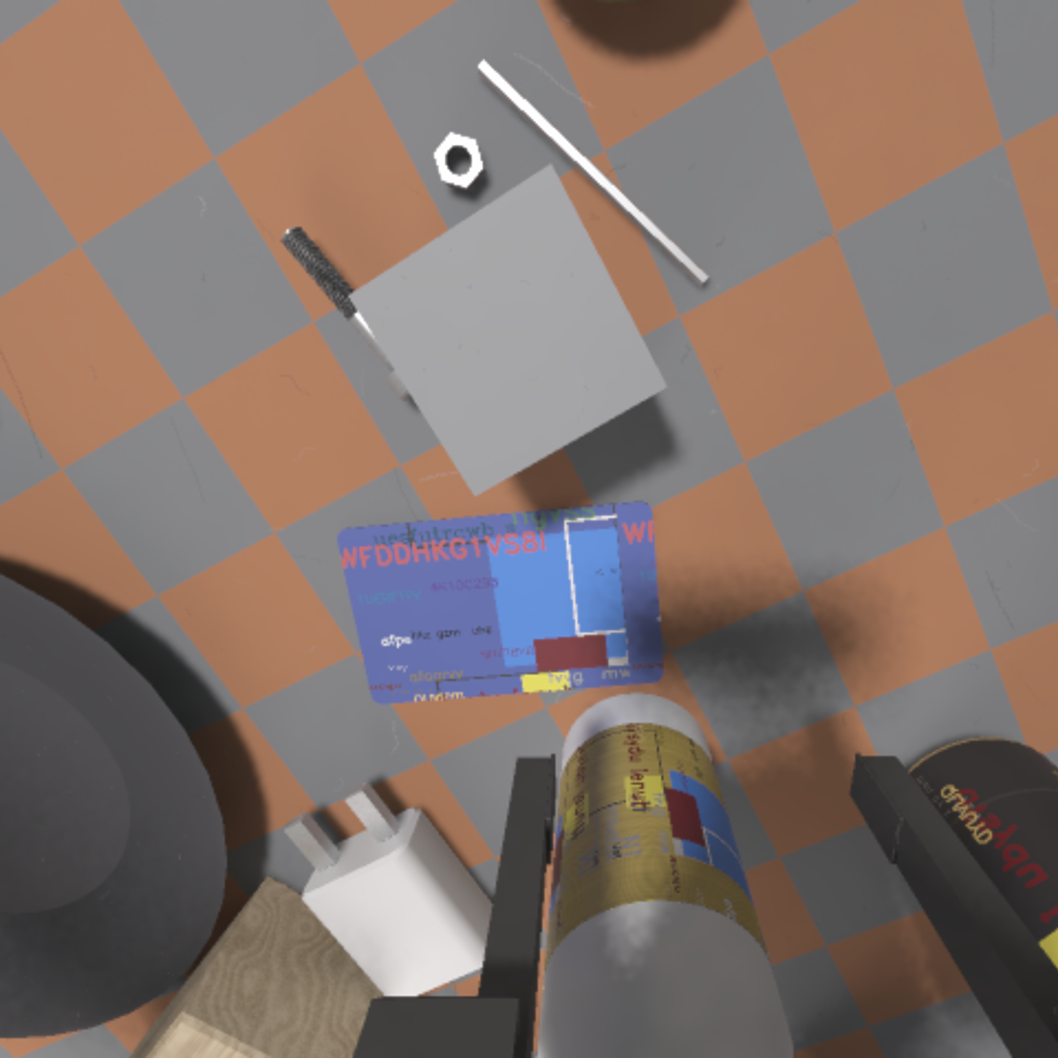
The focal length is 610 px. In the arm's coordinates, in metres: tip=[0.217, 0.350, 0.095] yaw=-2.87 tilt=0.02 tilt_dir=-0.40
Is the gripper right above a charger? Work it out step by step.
Charger: pixel (395, 898)
Where the gripper would land: (668, 635)
Offset right in the image ≈ -0.077 m
Offset up in the image ≈ -0.073 m
Image right, in the arm's axes = (cos(yaw), sin(yaw)) = (cos(-2.87), sin(-2.87)) = (-0.963, -0.268)
Image up, in the arm's axes = (-sin(yaw), cos(yaw)) = (0.268, -0.963)
Move = offset right × image right + offset up × image up = -0.077 × (-0.963, -0.268) + (-0.073) × (0.268, -0.963) = (0.055, 0.091) m
Goal = tip + move = (0.217, 0.350) + (0.055, 0.091) = (0.272, 0.441) m
Distance to move = √(0.055² + 0.091²) = 0.106 m
Lined up (within 0.02 m)? 0.106 ≥ 0.02, so no
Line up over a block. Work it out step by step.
Block: pixel (510, 333)
Where the gripper would land: (668, 635)
Offset right in the image ≈ -0.037 m
Offset up in the image ≈ 0.081 m
Image right, in the arm's axes = (cos(yaw), sin(yaw)) = (cos(-2.87), sin(-2.87)) = (-0.963, -0.268)
Image up, in the arm's axes = (-sin(yaw), cos(yaw)) = (0.268, -0.963)
Move = offset right × image right + offset up × image up = -0.037 × (-0.963, -0.268) + 0.081 × (0.268, -0.963) = (0.057, -0.068) m
Goal = tip + move = (0.217, 0.350) + (0.057, -0.068) = (0.274, 0.282) m
Distance to move = √(0.057² + (-0.068)²) = 0.089 m
Lined up before moving (within 0.02 m)? 0.089 ≥ 0.02, so no
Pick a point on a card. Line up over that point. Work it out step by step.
Card: pixel (505, 602)
Where the gripper would land: (668, 635)
Offset right in the image ≈ -0.046 m
Offset up in the image ≈ 0.011 m
Image right, in the arm's axes = (cos(yaw), sin(yaw)) = (cos(-2.87), sin(-2.87)) = (-0.963, -0.268)
Image up, in the arm's axes = (-sin(yaw), cos(yaw)) = (0.268, -0.963)
Move = offset right × image right + offset up × image up = -0.046 × (-0.963, -0.268) + 0.011 × (0.268, -0.963) = (0.047, 0.002) m
Goal = tip + move = (0.217, 0.350) + (0.047, 0.002) = (0.264, 0.352) m
Distance to move = √(0.047² + 0.002²) = 0.047 m
Lined up before moving (within 0.02 m)? 0.047 ≥ 0.02, so no
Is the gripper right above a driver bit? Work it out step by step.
Driver bit: pixel (591, 170)
Where the gripper would land: (668, 635)
Offset right in the image ≈ -0.022 m
Offset up in the image ≈ 0.117 m
Image right, in the arm's axes = (cos(yaw), sin(yaw)) = (cos(-2.87), sin(-2.87)) = (-0.963, -0.268)
Image up, in the arm's axes = (-sin(yaw), cos(yaw)) = (0.268, -0.963)
Move = offset right × image right + offset up × image up = -0.022 × (-0.963, -0.268) + 0.117 × (0.268, -0.963) = (0.053, -0.107) m
Goal = tip + move = (0.217, 0.350) + (0.053, -0.107) = (0.270, 0.243) m
Distance to move = √(0.053² + (-0.107)²) = 0.119 m
Lined up (within 0.02 m)? 0.119 ≥ 0.02, so no
